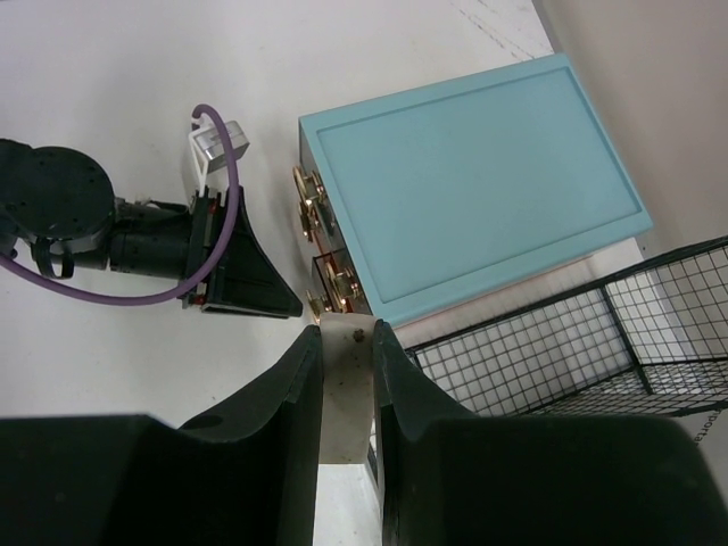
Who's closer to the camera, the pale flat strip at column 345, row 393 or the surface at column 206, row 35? pale flat strip at column 345, row 393
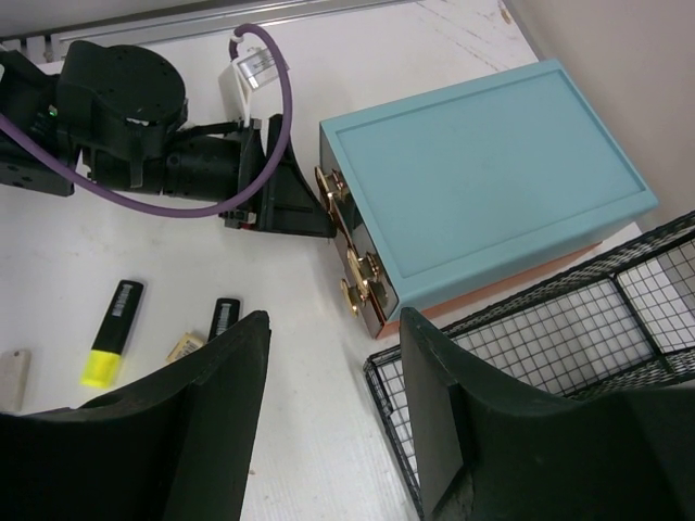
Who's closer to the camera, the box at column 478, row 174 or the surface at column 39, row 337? box at column 478, row 174
